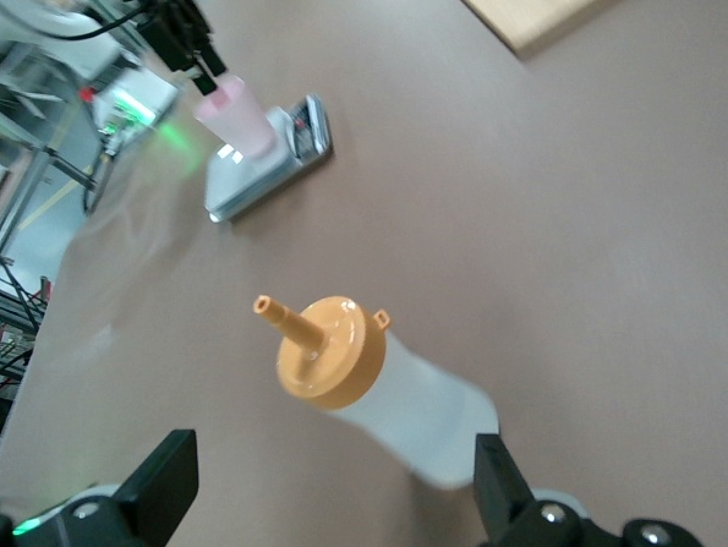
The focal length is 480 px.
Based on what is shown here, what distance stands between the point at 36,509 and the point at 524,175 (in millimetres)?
660

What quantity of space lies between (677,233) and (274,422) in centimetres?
35.4

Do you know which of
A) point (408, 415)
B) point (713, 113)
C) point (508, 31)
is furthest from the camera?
point (508, 31)

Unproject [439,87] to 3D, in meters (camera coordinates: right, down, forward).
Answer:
(0.091, -0.223, 0.564)

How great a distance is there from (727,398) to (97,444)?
61.6cm

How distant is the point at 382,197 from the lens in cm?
51.3

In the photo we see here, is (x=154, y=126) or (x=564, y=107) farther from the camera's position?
(x=154, y=126)

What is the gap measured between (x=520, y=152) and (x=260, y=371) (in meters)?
0.33

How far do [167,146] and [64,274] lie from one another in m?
0.33

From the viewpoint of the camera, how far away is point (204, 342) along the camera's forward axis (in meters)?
0.55

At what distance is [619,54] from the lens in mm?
432

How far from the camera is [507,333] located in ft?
1.14

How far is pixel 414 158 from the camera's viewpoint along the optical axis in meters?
0.52

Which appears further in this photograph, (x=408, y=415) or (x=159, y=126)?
(x=159, y=126)

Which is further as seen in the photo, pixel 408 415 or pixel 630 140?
pixel 630 140

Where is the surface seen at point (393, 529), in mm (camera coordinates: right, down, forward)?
(20, 173, 319)

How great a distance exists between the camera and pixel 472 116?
0.50m

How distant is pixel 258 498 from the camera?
15.49 inches

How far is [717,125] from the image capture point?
34.1 cm

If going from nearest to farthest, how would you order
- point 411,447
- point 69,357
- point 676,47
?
point 411,447, point 676,47, point 69,357

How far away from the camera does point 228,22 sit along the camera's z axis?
1.27m

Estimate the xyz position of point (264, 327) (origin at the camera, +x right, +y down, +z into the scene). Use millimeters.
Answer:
(-105, 57, 506)

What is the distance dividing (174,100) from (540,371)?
3.674ft
